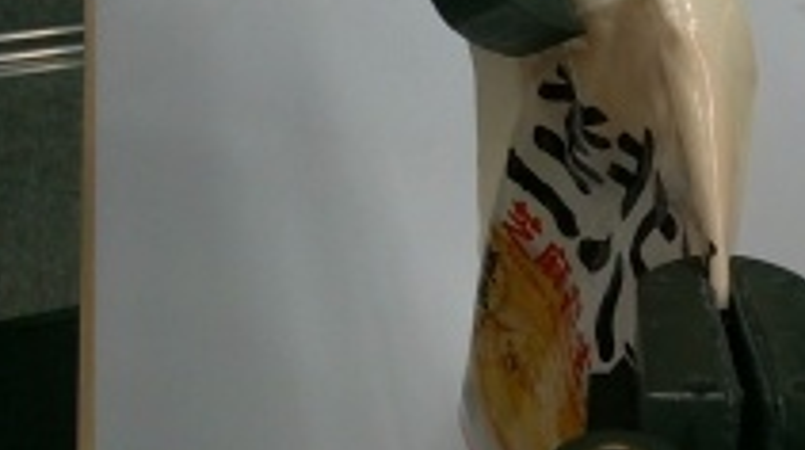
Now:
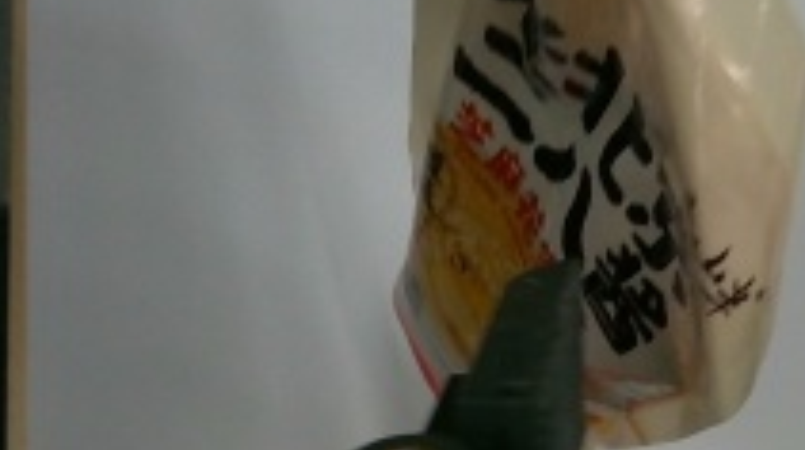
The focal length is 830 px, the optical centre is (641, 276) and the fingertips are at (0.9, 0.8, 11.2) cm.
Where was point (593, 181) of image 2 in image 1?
[625, 265]
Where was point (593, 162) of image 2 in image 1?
[626, 246]
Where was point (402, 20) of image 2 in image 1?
[464, 127]
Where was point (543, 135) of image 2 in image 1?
[587, 229]
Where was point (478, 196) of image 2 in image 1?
[529, 293]
